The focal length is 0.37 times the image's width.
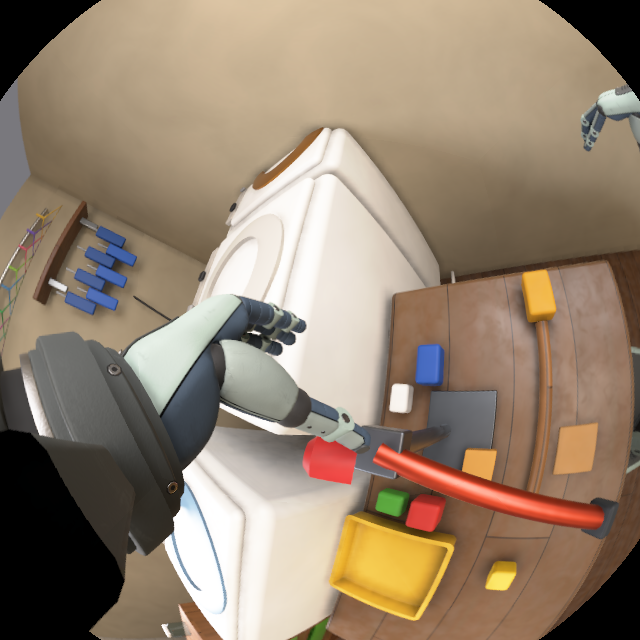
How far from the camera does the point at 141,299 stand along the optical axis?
124.0 cm

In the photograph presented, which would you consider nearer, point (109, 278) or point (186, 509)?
point (186, 509)

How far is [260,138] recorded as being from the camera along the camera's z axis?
64.1cm

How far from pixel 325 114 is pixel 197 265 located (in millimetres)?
1424

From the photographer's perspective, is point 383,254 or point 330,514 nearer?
point 330,514

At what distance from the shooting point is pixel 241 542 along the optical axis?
0.821ft

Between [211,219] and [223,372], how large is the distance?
131.3 cm

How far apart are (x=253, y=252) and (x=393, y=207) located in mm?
542

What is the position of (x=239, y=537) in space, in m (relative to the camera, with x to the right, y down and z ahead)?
(-0.134, 0.361, 0.251)

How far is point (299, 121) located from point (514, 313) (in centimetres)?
81.2

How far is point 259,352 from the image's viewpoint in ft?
0.278

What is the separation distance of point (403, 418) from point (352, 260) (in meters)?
0.360

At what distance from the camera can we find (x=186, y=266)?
1.505m

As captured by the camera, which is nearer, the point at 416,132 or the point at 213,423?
the point at 213,423

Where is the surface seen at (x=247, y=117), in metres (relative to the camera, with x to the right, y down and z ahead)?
(-0.245, -0.684, 0.553)

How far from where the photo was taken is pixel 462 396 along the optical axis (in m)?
0.374

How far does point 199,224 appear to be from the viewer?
3.799 ft

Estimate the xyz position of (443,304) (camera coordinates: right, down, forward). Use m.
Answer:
(0.280, -0.035, 0.479)

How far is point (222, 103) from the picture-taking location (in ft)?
1.605

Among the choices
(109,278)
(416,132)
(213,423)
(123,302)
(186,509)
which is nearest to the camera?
(213,423)

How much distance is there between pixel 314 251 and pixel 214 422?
38.0 centimetres

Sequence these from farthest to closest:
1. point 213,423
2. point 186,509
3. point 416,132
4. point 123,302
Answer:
point 123,302
point 416,132
point 186,509
point 213,423

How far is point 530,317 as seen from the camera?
30.7 cm
